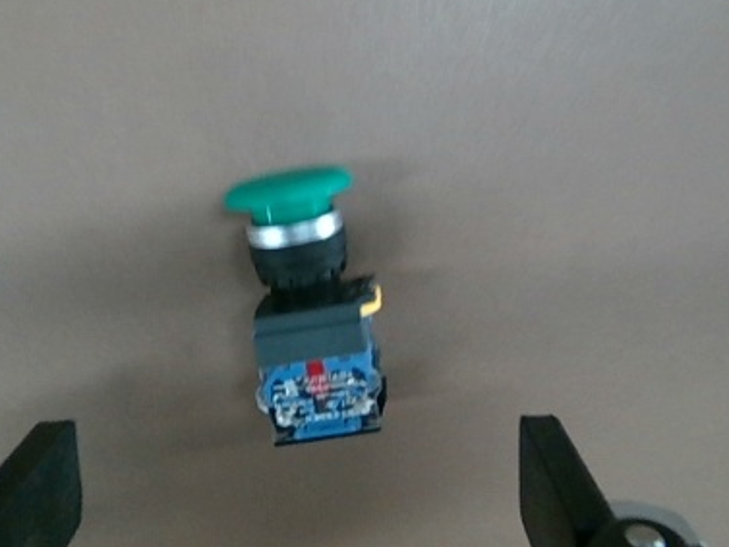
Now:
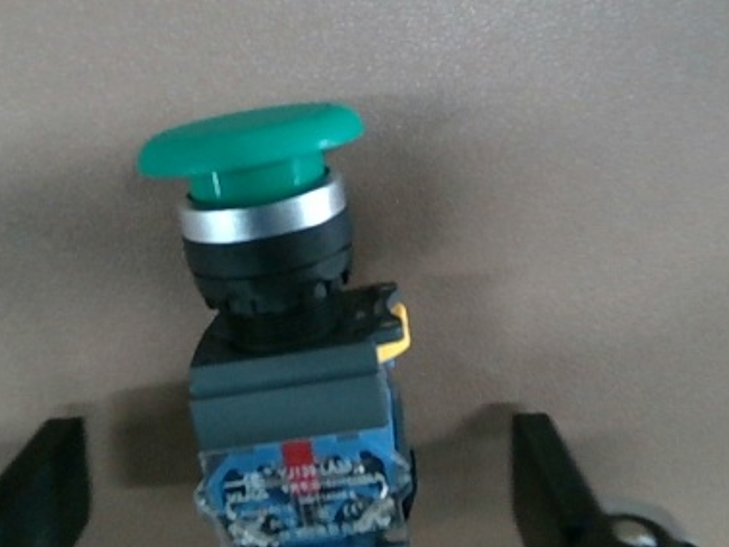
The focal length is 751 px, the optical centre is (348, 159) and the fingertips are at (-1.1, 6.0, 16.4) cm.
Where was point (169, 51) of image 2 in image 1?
[233, 135]
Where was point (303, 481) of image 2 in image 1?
[319, 384]
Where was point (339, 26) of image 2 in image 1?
[341, 118]
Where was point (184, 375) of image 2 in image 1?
[250, 325]
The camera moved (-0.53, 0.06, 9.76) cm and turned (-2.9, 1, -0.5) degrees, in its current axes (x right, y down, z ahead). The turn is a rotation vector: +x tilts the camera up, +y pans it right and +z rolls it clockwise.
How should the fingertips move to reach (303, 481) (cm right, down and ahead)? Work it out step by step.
Match in image 1: (319, 384)
Lens distortion: small
With the camera's turn undone = (319, 384) rotated by (2.9, -1, 0.5) degrees = (305, 343)
Shift in y = 343 - 481 = -138 px
Pixels from centre = 343 - 159 = 184 px
Depth = (focal length · move down - pixels from centre · move ahead) / shift = (751 · 0.06 - 184 · 9.76) / (-138) = (45.06 - 1795.84) / (-138) = -1750.78 / (-138) = 12.7 cm
Right of the camera = (x - centre x) · depth / focal length = (303 - 348) · 12.7 / 751 = -0.8 cm
Down from the camera = (y - centre y) · depth / focal length = (481 - 159) · 12.7 / 751 = 5.4 cm
From the fingertips = (right, down, depth) - fingertips = (-0.8, 5.4, 12.7) - (-1.1, 6.0, 16.4) = (0.3, -0.6, -3.7) cm
If I closed now, would that point be between the fingertips? maybe
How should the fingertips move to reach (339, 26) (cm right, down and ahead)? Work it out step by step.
Match in image 1: (341, 118)
Lens distortion: small
With the camera's turn undone = (341, 118) rotated by (2.9, -1, 0.5) degrees = (328, 80)
Shift in y = 80 - 26 = 54 px
Pixels from centre = 80 - 159 = -79 px
Depth = (focal length · move down - pixels from centre · move ahead) / shift = (751 · 0.06 - (-79) · 9.76) / 54 = (45.06 - (-771.04)) / 54 = 816.1 / 54 = 15.1 cm
Right of the camera = (x - centre x) · depth / focal length = (339 - 348) · 15.1 / 751 = -0.2 cm
Down from the camera = (y - centre y) · depth / focal length = (26 - 159) · 15.1 / 751 = -2.7 cm
From the fingertips = (right, down, depth) - fingertips = (-0.2, -2.7, 15.1) - (-1.1, 6.0, 16.4) = (0.9, -8.7, -1.3) cm
If I closed now, would that point be between the fingertips? no
